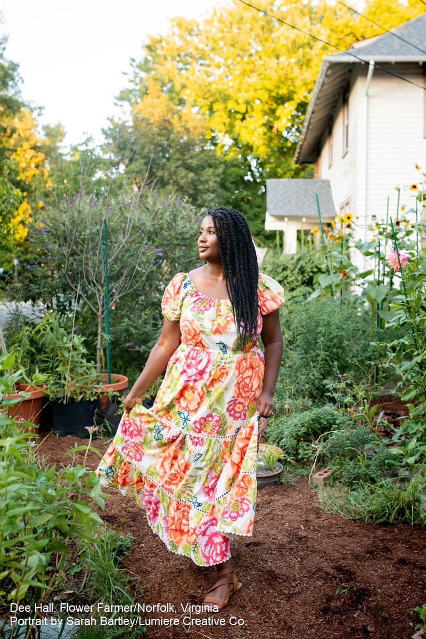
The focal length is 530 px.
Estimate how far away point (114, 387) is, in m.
4.961
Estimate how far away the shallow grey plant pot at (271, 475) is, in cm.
367.2
